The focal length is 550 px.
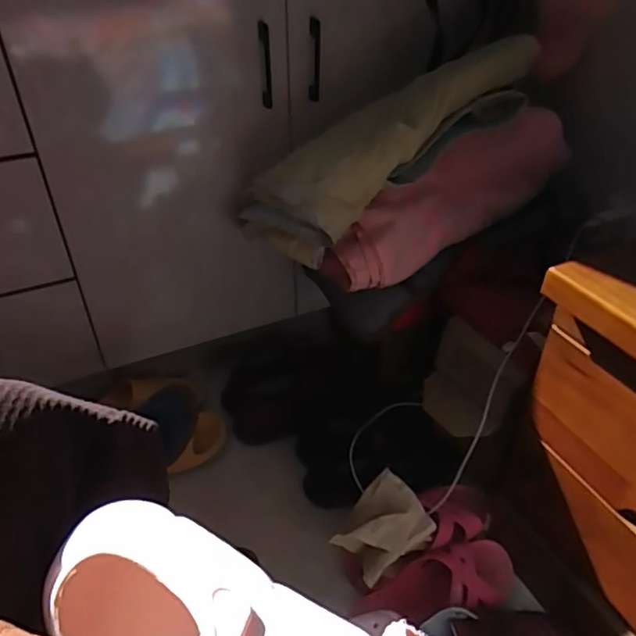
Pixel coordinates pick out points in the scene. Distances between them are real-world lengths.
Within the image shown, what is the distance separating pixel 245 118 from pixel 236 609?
79.9cm

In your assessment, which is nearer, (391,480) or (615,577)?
(615,577)

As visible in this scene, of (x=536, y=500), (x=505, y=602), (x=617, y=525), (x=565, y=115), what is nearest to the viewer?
(x=617, y=525)

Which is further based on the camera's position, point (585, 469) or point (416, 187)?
point (416, 187)

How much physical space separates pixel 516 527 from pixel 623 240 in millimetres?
497

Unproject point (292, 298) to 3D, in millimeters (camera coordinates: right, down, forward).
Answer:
(-47, -37, 1014)

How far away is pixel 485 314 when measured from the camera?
0.830 meters

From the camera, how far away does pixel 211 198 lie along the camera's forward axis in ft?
3.139

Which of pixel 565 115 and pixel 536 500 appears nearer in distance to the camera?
pixel 536 500

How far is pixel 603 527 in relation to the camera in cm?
62.4

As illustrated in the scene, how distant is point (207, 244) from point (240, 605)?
0.747 metres

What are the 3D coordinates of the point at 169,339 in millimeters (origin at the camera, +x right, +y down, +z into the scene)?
(-280, 41, 1046)

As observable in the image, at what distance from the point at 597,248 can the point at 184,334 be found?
73.6 cm

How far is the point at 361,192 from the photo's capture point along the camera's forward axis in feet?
2.442

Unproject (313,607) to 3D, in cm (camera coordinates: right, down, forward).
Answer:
(-0.2, 15.0, 28.7)

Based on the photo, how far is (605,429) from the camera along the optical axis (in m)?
0.585

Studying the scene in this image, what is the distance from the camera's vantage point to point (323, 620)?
28.2cm

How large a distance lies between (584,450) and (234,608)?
0.499 m

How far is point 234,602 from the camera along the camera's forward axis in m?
0.260

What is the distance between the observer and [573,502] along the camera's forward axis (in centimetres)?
65.4

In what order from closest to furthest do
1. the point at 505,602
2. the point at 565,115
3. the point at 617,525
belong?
the point at 617,525, the point at 505,602, the point at 565,115

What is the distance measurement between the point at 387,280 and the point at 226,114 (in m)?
0.408

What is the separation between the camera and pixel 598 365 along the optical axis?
1.856ft
